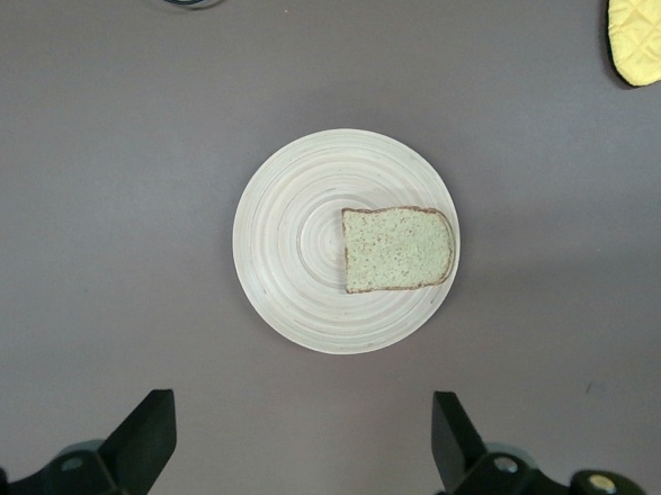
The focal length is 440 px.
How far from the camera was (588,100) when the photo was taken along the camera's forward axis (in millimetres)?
586

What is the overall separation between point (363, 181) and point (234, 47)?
9.98 inches

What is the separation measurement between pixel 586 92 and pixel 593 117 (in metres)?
0.035

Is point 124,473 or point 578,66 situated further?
point 578,66

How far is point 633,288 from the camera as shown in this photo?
0.611 m

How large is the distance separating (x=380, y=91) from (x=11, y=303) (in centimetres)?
62.1

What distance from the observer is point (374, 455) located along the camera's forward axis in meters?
0.653

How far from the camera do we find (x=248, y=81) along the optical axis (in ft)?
1.969

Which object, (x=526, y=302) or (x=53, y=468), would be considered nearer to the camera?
(x=53, y=468)

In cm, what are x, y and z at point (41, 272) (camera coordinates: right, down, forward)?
(-42.7, 3.7, 63.9)

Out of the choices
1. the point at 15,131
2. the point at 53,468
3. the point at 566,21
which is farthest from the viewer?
the point at 15,131

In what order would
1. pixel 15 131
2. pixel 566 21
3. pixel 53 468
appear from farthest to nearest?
pixel 15 131, pixel 566 21, pixel 53 468

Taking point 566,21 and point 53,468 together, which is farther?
point 566,21

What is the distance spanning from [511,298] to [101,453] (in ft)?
1.966

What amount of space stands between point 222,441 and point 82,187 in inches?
16.88

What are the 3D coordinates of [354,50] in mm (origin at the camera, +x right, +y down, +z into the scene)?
(32, -267, 591)

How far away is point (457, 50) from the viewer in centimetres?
58.6

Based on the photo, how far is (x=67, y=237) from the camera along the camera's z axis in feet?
2.072

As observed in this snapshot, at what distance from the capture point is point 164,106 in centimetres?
60.7

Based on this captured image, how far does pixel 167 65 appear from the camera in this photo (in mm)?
600

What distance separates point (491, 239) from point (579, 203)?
0.424ft

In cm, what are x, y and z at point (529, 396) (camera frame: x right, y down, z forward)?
(29.3, 22.0, 63.5)

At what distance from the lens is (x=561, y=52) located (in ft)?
1.904
